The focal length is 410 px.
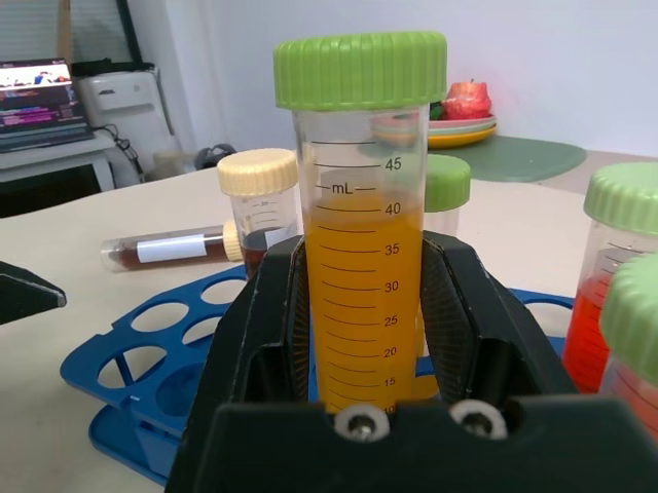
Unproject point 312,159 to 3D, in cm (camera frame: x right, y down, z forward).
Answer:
(-0.3, -1.8, 8.2)

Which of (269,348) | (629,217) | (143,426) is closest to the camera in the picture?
(269,348)

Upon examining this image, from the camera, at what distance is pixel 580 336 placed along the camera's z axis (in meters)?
0.135

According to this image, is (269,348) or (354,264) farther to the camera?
(354,264)

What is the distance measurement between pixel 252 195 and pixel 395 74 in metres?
0.104

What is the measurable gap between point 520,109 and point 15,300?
669mm

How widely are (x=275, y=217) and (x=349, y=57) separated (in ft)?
0.358

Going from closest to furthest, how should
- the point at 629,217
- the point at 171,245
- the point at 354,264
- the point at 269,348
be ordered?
the point at 269,348 → the point at 354,264 → the point at 629,217 → the point at 171,245

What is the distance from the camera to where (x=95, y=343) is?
0.186 m

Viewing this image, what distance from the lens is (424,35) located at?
2.73 inches

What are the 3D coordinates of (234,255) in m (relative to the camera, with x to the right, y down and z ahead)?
(-0.075, 0.007, 0.335)

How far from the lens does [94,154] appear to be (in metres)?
1.247

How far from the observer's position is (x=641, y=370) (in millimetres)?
72

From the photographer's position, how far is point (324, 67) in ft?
0.225

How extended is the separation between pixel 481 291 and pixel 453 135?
1.861 feet

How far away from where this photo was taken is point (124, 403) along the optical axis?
5.90 inches

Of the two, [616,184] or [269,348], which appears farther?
[616,184]

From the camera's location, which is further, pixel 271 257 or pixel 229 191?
pixel 229 191

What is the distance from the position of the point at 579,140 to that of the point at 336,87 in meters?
0.625

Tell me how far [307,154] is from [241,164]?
3.47 inches

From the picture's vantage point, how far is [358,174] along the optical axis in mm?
79

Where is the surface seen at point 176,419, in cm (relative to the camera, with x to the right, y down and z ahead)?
(-5.2, 6.0, 13.9)

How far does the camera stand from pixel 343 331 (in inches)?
3.78
